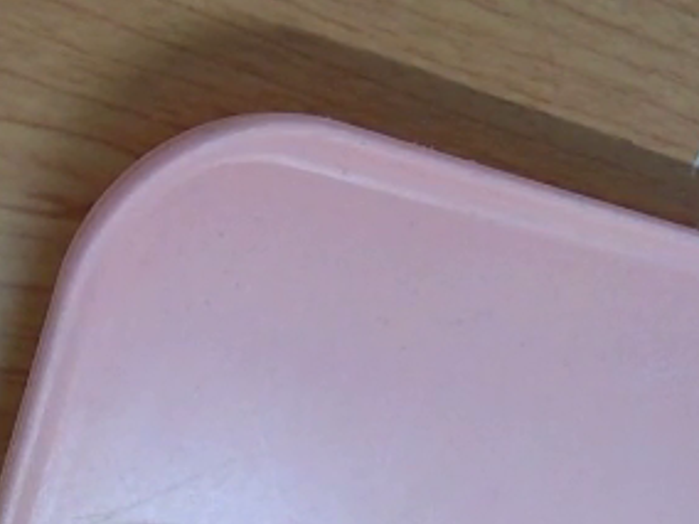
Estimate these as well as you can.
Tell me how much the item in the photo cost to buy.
I can't tell its price from the photo.
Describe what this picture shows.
A close-up of the rounded corner of a smooth pink object with a raised rim, lying on a surface with a wood-grain pattern.
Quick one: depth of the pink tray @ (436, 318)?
18.5 cm.
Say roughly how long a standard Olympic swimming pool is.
50 metres
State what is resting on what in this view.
The pink tray-like object is resting on the wood-grain surface.
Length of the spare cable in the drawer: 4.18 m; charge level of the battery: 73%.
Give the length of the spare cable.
The spare cable is 4.18 m long.
